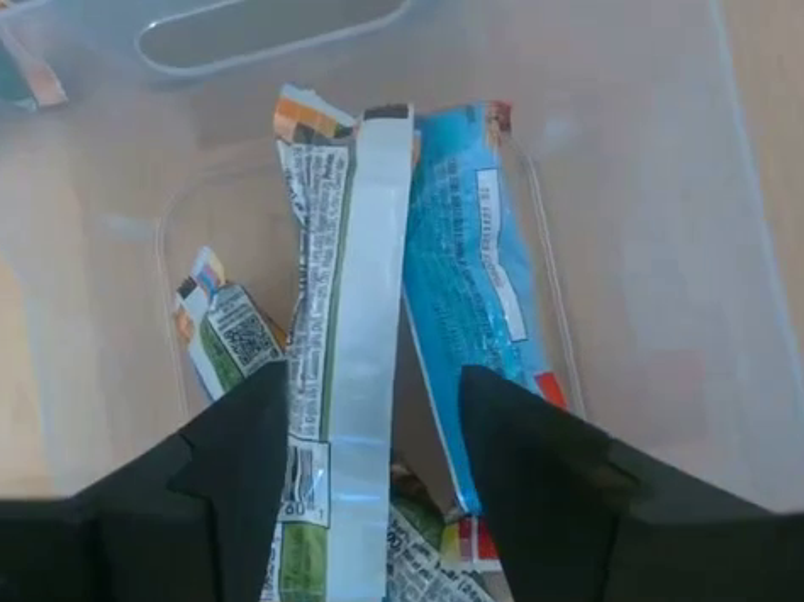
Which way is the blue bar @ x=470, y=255, left or right of the gripper jaws?
Answer: right
Let me know the depth of the blue bar. (Unit: inches)
Answer: 5.0 inches
Vertical offset of the blue bar w.r.t. gripper axis, gripper frame. (Unit: inches)
Answer: up by 0.9 inches
